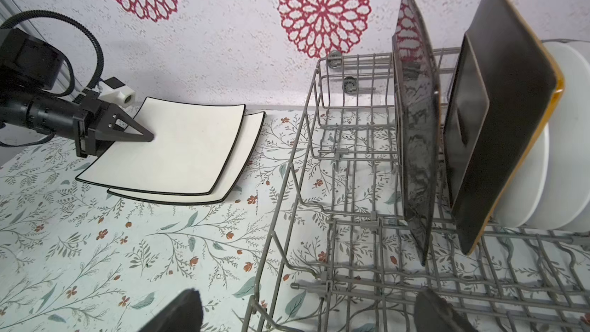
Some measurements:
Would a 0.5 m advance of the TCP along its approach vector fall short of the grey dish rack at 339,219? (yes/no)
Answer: no
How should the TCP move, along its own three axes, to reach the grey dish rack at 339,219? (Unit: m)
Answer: right: 0.046, down: 0.121, forward: 0.203
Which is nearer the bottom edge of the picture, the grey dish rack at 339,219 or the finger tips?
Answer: the finger tips
